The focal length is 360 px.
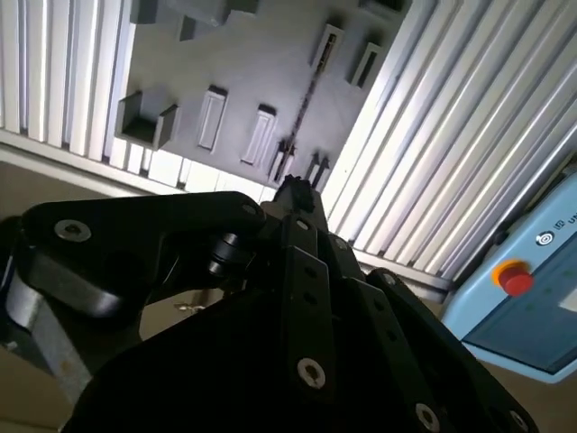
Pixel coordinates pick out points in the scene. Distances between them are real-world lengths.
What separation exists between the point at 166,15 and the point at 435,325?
0.308 metres

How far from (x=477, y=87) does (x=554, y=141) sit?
3.96 inches

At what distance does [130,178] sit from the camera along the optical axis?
14.73 inches

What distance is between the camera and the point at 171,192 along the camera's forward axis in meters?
0.384

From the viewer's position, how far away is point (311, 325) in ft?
0.244

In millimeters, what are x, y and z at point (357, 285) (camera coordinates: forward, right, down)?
(98, 19, 19)

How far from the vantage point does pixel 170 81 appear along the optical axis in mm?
318

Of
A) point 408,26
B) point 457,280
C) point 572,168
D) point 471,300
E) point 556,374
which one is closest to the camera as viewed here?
point 408,26

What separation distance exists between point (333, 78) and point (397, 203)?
149mm

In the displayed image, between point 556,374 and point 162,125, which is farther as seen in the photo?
point 556,374

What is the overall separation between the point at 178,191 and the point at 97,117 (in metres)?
0.104

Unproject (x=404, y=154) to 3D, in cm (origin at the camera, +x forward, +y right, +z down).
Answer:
(35.6, 11.7, -6.1)

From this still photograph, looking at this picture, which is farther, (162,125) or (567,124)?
(567,124)

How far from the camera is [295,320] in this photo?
0.073 meters

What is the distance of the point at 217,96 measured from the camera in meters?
0.315

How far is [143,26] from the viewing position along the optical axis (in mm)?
297

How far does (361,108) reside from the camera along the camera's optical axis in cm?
32.7

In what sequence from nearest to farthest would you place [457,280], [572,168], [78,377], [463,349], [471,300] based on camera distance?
[78,377], [463,349], [572,168], [471,300], [457,280]

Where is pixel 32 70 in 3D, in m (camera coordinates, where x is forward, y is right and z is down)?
(0.322, -0.232, -0.132)

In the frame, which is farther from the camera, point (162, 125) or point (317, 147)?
point (317, 147)

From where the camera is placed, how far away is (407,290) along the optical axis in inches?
4.49

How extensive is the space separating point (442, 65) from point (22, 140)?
1.347 feet

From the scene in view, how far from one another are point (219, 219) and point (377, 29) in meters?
0.267
